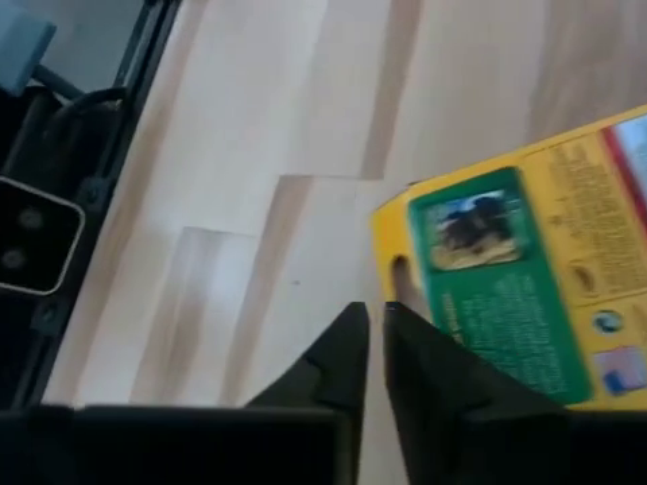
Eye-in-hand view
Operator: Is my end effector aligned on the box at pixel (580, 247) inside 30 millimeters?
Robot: No.
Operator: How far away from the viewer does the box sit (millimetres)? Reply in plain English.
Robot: The box lies at roughly 107 millimeters from the camera.
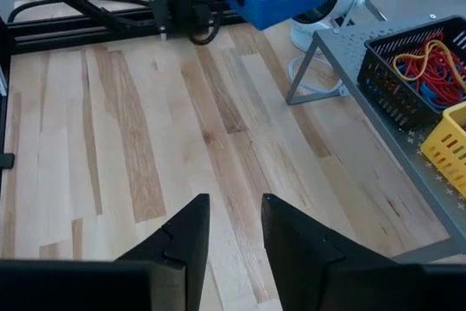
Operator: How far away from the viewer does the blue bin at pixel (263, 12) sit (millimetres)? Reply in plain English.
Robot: The blue bin at pixel (263, 12) lies at roughly 397 millimeters from the camera.
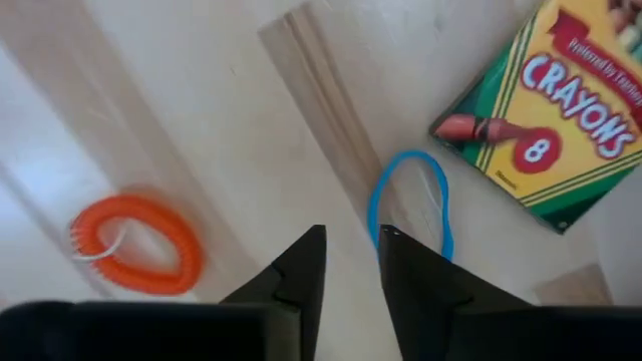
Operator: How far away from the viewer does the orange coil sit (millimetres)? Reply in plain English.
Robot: The orange coil lies at roughly 143 millimeters from the camera.
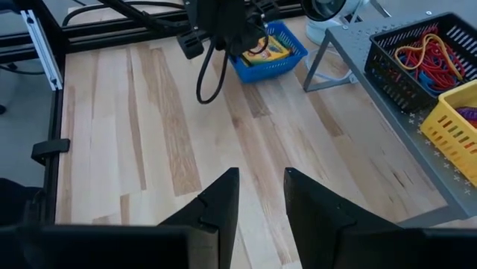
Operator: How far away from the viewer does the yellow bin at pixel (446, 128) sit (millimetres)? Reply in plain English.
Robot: The yellow bin at pixel (446, 128) lies at roughly 268 millimeters from the camera.
